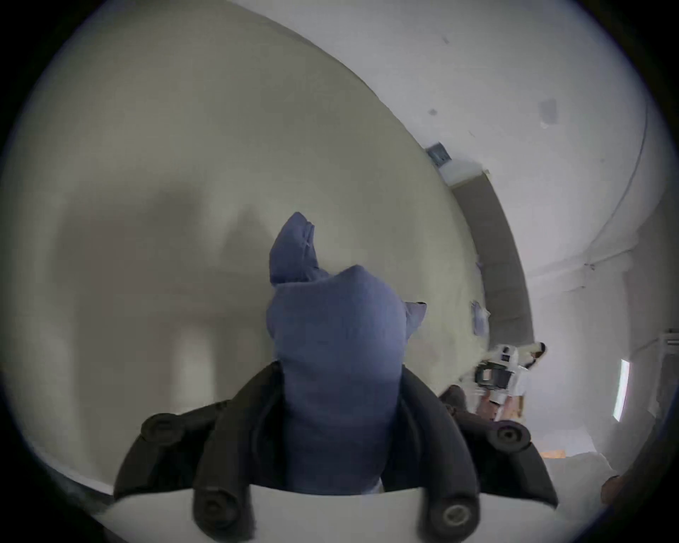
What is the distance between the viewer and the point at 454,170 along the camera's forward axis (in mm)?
1141

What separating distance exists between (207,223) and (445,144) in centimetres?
134.6

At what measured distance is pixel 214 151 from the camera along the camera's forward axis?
0.442ft

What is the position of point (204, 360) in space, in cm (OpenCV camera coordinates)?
(-8.9, 5.8, 10.4)

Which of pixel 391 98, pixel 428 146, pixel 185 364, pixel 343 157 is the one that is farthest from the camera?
pixel 428 146

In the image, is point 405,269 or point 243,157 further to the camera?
point 405,269

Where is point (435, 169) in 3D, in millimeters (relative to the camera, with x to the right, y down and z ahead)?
(564, -609, 1001)

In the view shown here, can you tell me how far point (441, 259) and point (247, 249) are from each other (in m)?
0.521

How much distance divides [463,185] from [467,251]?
61.6 cm

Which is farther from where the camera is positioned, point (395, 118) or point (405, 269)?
point (395, 118)

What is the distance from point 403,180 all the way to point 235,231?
446 mm

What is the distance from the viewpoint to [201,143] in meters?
0.125

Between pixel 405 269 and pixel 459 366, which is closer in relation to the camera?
pixel 405 269

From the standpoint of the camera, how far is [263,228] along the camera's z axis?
16.0cm

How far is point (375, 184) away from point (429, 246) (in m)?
0.226

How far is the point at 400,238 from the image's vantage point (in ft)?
1.153

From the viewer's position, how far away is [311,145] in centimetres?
23.2

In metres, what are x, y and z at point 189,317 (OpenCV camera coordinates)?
(-0.098, 0.029, 0.105)

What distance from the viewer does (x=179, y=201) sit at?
0.111 metres

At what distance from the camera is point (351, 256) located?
0.234 metres

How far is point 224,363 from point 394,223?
1.082 feet

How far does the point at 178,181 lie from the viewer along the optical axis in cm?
11.0

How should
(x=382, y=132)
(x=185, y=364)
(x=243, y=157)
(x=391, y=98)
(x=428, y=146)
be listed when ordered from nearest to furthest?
(x=185, y=364), (x=243, y=157), (x=382, y=132), (x=391, y=98), (x=428, y=146)
